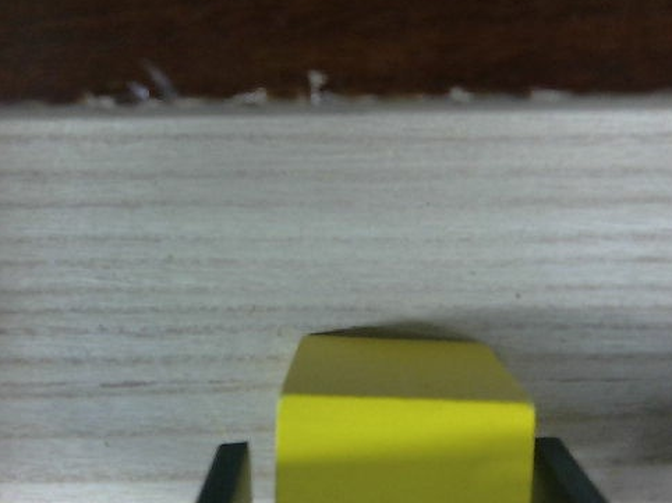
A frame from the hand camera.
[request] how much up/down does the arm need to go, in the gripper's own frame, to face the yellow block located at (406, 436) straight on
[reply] Up: 0.025m.
